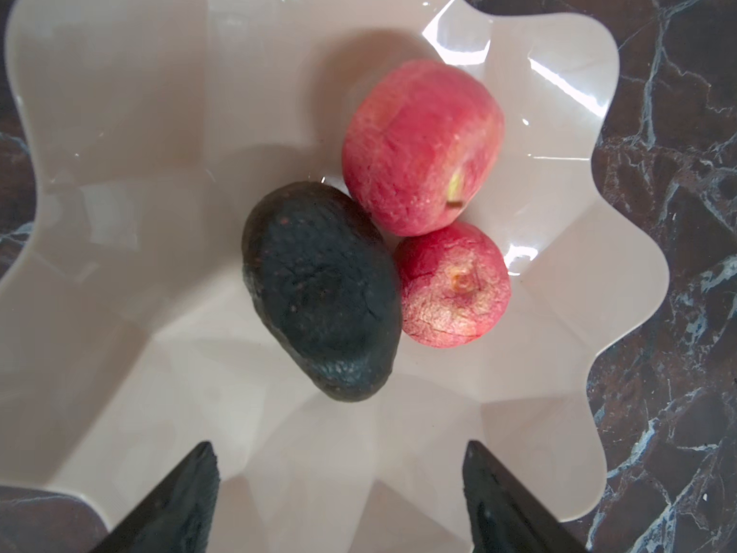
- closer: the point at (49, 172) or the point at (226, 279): The point at (49, 172).
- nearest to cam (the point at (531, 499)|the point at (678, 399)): The point at (531, 499).
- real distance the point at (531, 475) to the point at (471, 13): 19 cm.
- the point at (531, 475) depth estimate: 17 cm.
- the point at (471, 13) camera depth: 13 cm.
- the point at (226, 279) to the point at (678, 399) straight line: 37 cm.
